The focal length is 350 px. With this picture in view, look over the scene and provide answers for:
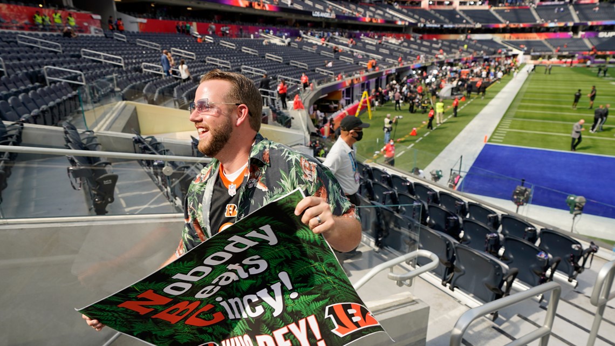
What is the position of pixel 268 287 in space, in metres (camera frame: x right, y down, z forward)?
(-0.15, 0.43, 1.32)

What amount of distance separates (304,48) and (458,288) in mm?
33330

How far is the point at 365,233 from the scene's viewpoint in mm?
4031

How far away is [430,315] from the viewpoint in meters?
4.17

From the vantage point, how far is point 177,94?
38.9ft

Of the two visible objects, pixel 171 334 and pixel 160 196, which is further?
pixel 160 196

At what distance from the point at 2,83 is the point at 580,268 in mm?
13124

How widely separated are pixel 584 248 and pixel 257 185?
856 centimetres

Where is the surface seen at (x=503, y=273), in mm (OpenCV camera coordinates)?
(2582, 1325, 4605)

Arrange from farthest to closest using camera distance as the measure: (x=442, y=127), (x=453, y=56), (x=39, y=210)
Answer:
(x=453, y=56)
(x=442, y=127)
(x=39, y=210)

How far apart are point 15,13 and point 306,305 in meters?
23.0

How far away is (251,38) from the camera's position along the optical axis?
33781 millimetres

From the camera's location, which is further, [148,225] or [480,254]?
[480,254]

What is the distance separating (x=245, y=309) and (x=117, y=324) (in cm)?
51

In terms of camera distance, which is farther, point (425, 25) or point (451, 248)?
point (425, 25)

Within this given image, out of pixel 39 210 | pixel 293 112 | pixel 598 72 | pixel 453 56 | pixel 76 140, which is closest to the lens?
pixel 39 210

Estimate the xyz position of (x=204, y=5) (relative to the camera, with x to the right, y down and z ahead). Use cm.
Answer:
(-977, -1590, 3316)

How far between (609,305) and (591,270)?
1342 mm

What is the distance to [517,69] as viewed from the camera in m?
51.5

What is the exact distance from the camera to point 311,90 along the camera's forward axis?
1991 cm

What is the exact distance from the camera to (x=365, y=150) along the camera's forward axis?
11242 mm

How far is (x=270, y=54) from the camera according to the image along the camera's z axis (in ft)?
88.1

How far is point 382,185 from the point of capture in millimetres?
7316
